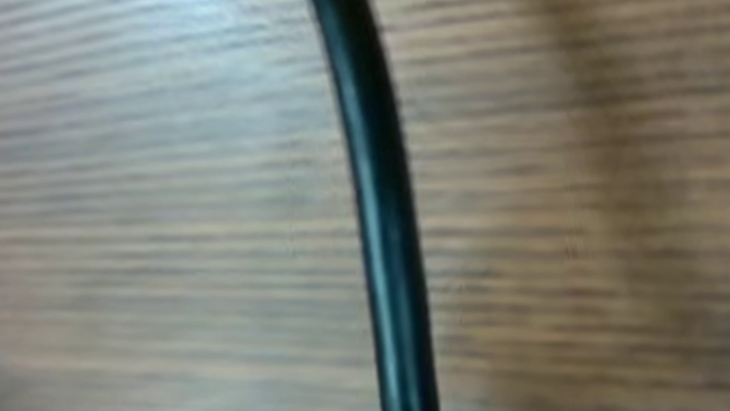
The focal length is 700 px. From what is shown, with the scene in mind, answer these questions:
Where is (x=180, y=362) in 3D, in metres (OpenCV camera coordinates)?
(-0.034, 0.029, 0.131)

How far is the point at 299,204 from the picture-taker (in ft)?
0.36

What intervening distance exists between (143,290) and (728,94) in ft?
0.33

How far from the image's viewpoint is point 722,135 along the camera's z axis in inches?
3.34

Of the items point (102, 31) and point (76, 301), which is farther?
point (76, 301)

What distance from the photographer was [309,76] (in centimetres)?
10.4

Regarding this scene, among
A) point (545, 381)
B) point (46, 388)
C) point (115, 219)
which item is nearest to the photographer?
point (545, 381)

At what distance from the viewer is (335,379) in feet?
0.39

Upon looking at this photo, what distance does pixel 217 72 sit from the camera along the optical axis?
0.358 ft

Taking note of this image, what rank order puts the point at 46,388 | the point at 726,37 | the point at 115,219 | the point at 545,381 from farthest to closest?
the point at 46,388
the point at 115,219
the point at 545,381
the point at 726,37

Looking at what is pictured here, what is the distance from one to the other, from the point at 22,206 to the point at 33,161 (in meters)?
0.01

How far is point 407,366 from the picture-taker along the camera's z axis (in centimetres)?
6.8

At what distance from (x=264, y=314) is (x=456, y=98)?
0.166ft

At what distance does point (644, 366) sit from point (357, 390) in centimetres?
4.7

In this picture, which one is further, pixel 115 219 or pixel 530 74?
pixel 115 219

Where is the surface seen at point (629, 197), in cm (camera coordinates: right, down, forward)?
(3.6, -0.1, 9.2)

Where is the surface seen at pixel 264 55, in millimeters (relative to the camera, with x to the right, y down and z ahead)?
(-14, -22, 105)

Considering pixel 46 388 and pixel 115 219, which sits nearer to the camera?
pixel 115 219

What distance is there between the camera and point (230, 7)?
105 millimetres

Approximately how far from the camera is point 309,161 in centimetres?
10.8

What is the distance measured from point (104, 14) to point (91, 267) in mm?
46

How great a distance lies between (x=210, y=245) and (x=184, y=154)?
16mm

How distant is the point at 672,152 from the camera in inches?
3.45
